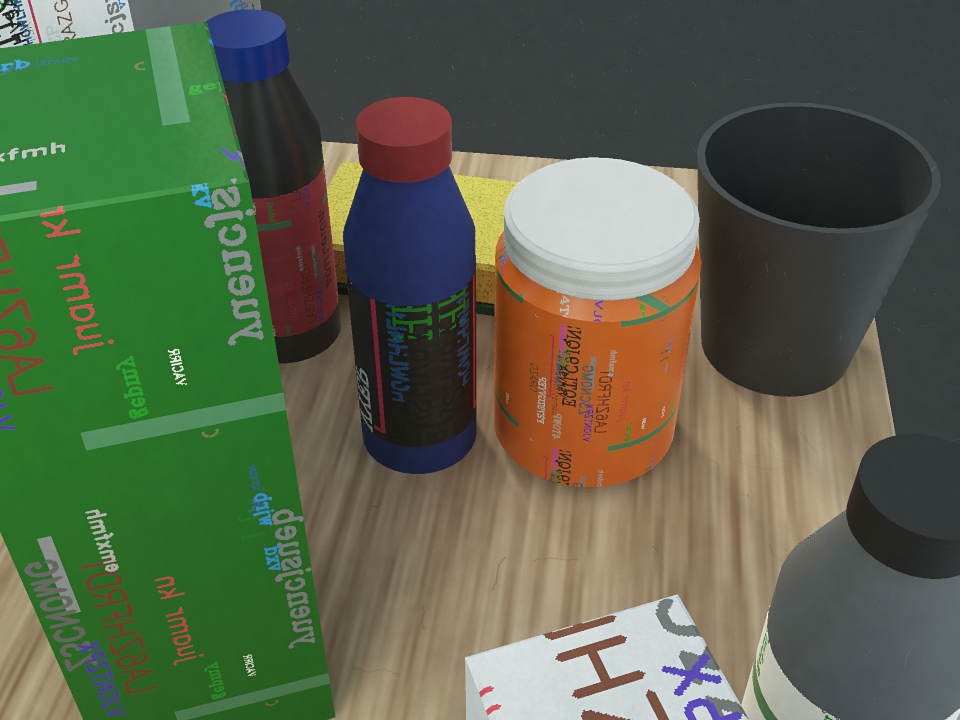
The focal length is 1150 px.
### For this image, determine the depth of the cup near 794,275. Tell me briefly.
That's 0.417 metres.

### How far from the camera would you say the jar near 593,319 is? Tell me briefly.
The jar near 593,319 sits about 0.372 metres away.

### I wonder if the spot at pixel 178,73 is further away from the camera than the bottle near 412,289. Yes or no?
No.

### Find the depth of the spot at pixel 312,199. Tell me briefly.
0.441 metres.

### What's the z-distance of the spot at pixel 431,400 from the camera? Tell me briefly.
Around 0.413 metres.

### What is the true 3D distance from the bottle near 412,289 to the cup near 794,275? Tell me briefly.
I'd say 0.142 metres.

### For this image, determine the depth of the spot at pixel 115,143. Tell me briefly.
Looks like 0.236 metres.

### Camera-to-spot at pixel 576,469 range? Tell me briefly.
0.420 metres or so.

